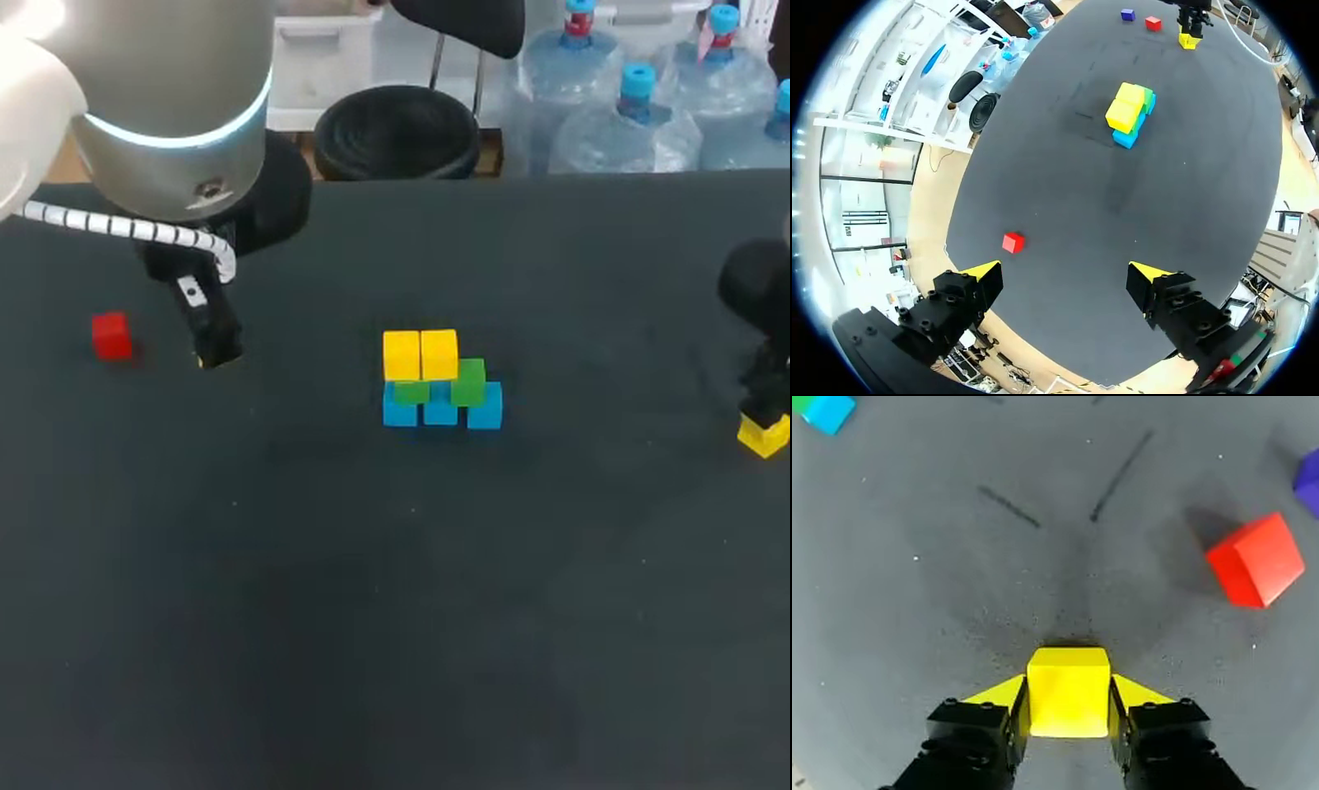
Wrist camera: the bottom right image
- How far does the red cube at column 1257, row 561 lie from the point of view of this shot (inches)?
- about 3.5 inches
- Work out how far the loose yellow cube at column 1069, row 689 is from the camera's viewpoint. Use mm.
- about 99 millimetres
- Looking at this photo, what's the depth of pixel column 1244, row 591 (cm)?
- about 10.1 centimetres
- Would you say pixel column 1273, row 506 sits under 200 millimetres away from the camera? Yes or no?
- yes
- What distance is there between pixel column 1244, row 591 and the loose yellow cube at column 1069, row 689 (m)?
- about 0.081 metres
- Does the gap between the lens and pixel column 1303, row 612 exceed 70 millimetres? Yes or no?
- yes
